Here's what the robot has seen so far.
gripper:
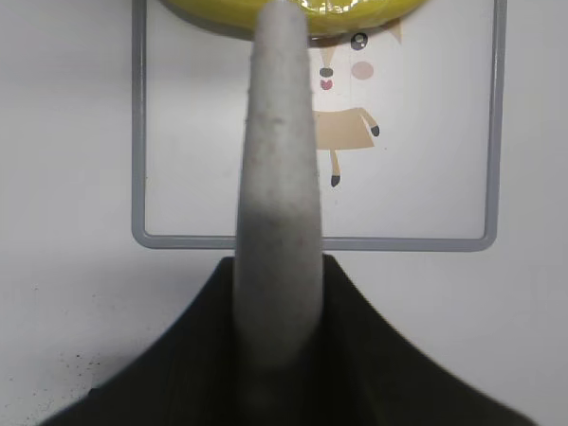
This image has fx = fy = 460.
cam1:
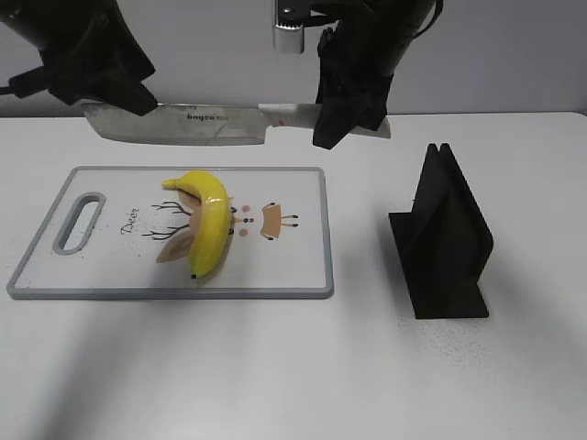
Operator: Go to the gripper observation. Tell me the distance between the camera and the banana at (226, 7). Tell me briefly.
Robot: The banana at (226, 7) is at a depth of 249 mm.
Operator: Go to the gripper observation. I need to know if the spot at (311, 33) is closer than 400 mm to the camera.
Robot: yes
